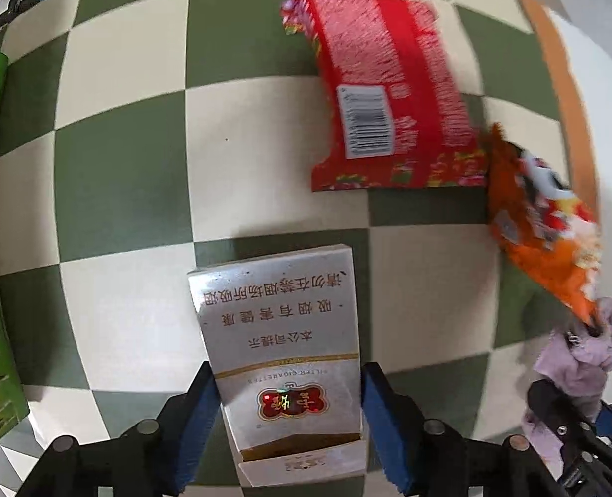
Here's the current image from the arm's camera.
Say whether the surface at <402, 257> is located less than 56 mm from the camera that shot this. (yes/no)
No.
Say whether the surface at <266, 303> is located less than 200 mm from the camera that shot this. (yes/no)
Yes.
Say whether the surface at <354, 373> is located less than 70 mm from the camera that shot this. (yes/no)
No.
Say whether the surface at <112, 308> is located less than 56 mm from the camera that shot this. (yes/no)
No.
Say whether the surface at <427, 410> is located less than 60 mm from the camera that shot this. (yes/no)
No.
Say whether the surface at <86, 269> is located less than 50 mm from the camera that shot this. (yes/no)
No.
